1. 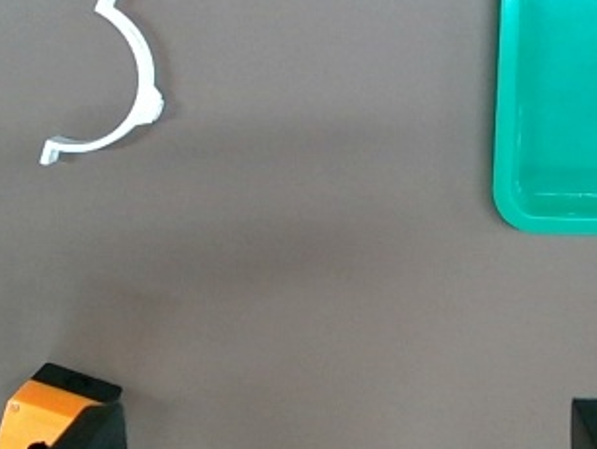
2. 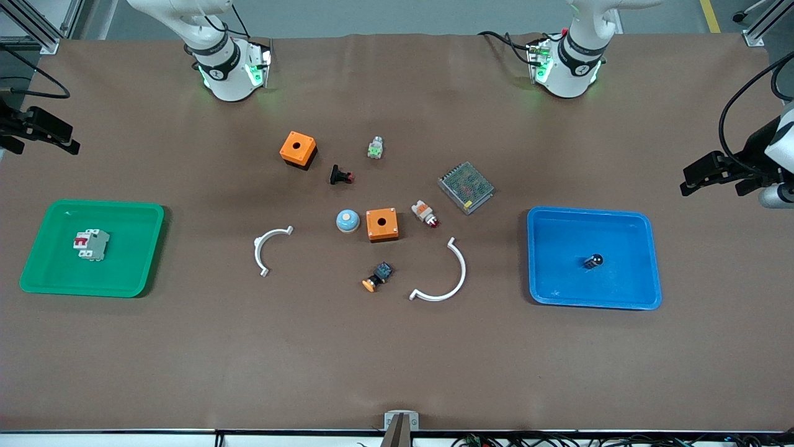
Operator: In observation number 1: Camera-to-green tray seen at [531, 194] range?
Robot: 0.594 metres, roughly.
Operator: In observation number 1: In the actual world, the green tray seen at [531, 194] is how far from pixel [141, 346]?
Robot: Somewhere around 0.356 metres.
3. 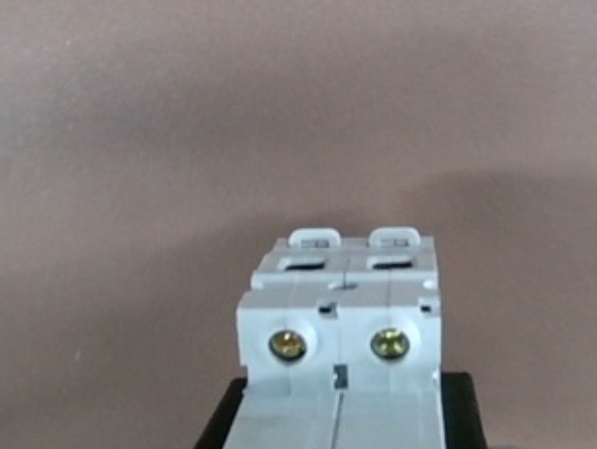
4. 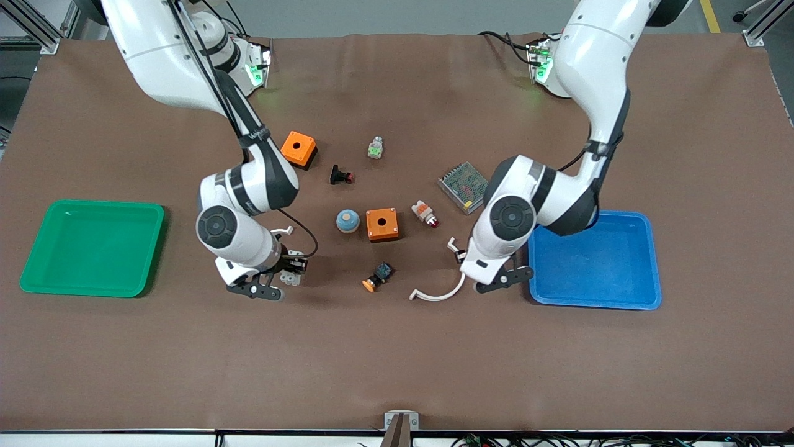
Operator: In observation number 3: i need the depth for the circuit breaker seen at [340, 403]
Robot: 0.132 metres or so.
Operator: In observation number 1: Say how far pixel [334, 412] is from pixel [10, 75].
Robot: Roughly 0.390 metres.
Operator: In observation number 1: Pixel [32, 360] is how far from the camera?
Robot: Approximately 0.701 metres.
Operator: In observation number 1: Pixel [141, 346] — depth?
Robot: Approximately 0.685 metres.
